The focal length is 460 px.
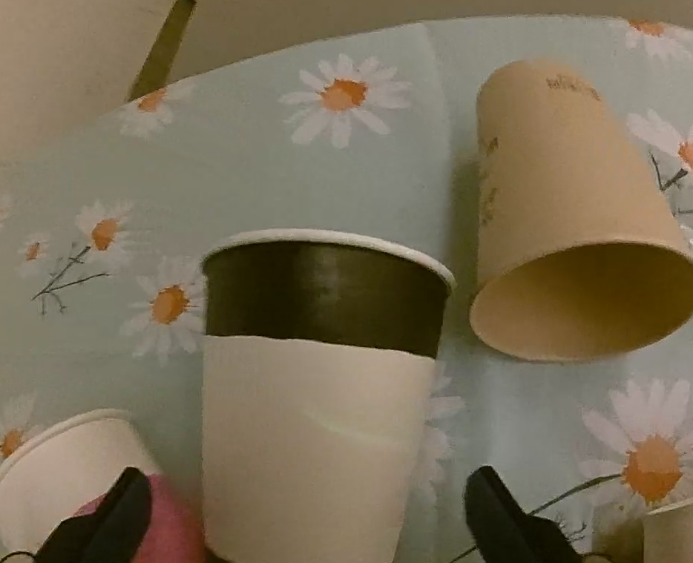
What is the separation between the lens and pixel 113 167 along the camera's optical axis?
254 millimetres

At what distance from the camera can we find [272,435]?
3.85 inches

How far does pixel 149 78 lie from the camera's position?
1.03 m

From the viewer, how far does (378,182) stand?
0.19m

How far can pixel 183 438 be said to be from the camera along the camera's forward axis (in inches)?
6.62

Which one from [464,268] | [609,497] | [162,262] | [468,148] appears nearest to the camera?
[609,497]

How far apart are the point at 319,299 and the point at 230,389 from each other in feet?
0.10

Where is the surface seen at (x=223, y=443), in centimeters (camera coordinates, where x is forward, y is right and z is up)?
(10.3, -3.0, -3.9)

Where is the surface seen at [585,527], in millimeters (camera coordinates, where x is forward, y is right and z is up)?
(118, 81, -76)

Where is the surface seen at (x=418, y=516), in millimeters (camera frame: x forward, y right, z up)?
(135, 25, -76)

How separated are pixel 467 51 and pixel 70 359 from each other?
0.858 ft

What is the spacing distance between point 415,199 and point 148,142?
0.17 m

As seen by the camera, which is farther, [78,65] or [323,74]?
[78,65]

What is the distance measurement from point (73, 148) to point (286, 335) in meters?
0.28

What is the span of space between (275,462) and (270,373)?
0.067 feet

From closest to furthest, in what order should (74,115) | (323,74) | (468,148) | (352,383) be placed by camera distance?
(352,383), (468,148), (323,74), (74,115)

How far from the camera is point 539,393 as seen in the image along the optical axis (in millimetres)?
141

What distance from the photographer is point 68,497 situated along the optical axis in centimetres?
10.2

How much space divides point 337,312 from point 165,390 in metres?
0.12

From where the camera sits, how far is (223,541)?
98 millimetres

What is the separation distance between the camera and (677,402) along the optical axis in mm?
125

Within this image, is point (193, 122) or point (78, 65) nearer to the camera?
point (193, 122)

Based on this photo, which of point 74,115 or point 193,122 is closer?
point 193,122
